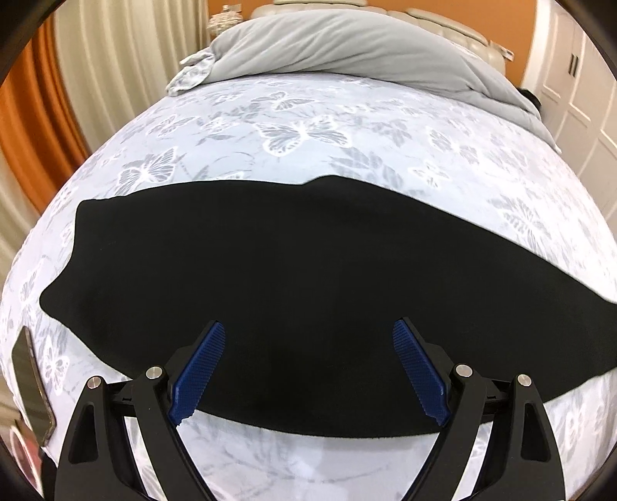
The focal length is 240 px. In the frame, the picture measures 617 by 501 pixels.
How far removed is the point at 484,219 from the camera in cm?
25.0

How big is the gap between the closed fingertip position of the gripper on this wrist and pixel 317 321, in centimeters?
3.8

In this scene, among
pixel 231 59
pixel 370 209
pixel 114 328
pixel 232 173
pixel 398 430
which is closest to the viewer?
pixel 398 430

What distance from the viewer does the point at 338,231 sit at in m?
0.211

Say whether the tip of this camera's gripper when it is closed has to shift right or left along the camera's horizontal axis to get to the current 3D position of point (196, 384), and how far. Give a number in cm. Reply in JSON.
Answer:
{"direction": "left", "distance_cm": 4.3}

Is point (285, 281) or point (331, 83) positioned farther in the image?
point (331, 83)

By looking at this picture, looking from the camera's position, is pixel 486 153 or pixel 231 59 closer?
pixel 486 153

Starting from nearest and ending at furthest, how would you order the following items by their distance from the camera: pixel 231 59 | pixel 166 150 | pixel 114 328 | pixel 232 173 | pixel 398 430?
pixel 398 430 → pixel 114 328 → pixel 232 173 → pixel 166 150 → pixel 231 59

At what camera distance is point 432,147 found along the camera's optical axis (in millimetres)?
348

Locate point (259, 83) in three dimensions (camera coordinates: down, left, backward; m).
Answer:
(-0.522, 0.149, -0.560)

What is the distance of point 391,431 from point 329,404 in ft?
0.158

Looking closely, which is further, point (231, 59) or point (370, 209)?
point (231, 59)

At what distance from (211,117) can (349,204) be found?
389 millimetres

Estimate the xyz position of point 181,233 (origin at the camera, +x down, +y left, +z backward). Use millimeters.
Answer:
(-24, 120, -200)

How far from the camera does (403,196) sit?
23.6 cm

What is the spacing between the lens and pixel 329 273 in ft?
0.617

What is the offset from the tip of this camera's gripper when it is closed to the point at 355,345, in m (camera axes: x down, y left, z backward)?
(0.026, -0.032, -0.028)

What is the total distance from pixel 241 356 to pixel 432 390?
12.4cm

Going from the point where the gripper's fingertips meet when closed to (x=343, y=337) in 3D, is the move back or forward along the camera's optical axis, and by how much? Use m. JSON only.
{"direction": "forward", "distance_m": 0.031}

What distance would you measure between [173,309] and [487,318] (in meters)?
0.268

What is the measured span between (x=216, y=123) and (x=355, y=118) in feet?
0.875

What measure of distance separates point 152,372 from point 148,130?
1.893 feet

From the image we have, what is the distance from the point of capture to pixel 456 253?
0.659 ft

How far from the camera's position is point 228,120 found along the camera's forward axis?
15.31 inches

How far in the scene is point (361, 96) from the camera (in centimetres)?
49.1

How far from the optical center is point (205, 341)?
0.301 ft

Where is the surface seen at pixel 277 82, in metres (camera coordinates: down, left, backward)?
(-0.527, 0.098, -0.567)
